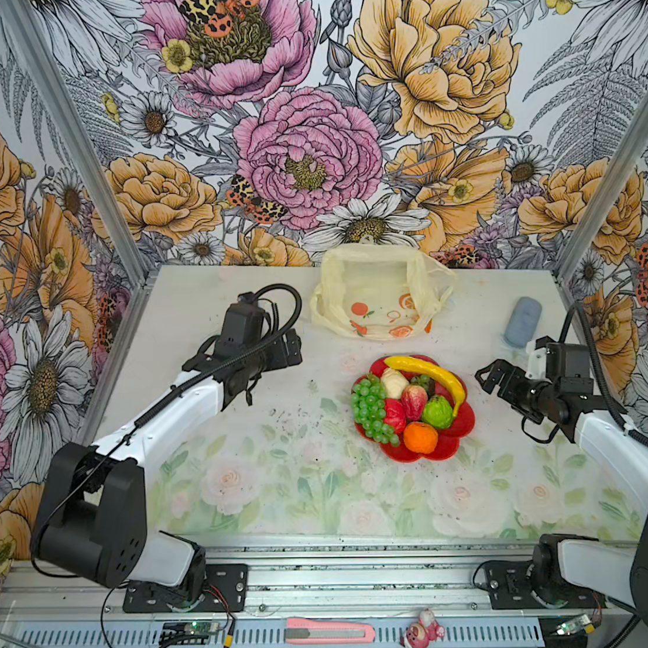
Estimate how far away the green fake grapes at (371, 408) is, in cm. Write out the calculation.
Real size ≈ 13.6 cm
Edges: (362, 376), (380, 441)
Size in pixels = √((380 − 362)² + (441 − 376)²) = 67 px
Focal length ≈ 440 px
Depth = focal length × real size ÷ size in pixels = 440 × 13.6 ÷ 67 = 89.3 cm
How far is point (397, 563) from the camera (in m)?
0.792
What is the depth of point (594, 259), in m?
1.150
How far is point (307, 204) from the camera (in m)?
1.107
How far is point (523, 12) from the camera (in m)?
0.803
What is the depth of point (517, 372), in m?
0.800
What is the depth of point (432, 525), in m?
0.823
